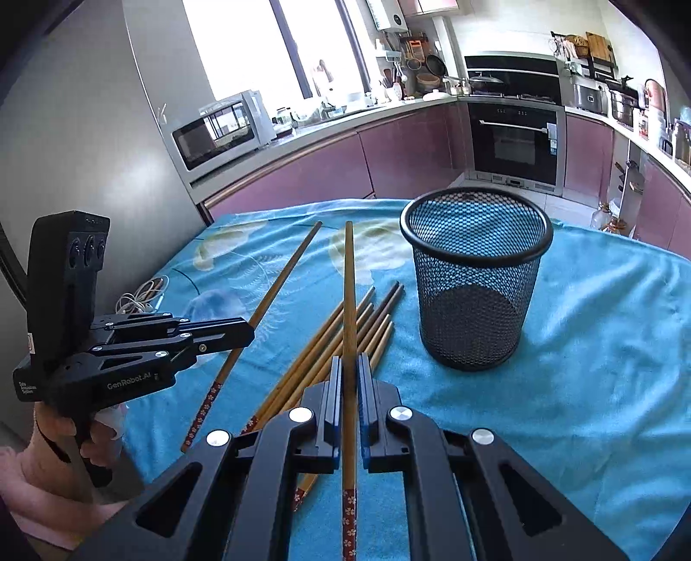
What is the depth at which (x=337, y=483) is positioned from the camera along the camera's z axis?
0.134 metres

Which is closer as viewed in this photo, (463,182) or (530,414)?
(530,414)

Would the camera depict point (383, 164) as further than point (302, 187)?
Yes

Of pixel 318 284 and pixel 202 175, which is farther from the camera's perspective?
pixel 202 175

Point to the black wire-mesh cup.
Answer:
[475, 294]

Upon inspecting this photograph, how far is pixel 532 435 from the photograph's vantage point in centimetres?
11.7

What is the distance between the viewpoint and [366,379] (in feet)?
0.330

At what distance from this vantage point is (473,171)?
6.498ft

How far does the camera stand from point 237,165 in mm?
683

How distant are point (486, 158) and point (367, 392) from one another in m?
2.430

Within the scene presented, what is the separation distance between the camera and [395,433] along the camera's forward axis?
0.074 metres

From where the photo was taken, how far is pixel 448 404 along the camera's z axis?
153 mm

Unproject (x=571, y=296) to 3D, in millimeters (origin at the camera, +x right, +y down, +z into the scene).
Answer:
(201, -2, 174)

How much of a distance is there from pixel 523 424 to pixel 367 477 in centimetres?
10.2

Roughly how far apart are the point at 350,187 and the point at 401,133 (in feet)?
1.736

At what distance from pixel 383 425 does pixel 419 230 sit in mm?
117

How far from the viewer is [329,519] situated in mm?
116

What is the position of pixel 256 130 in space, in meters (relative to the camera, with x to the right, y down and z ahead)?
(-0.328, -0.615, 0.785)
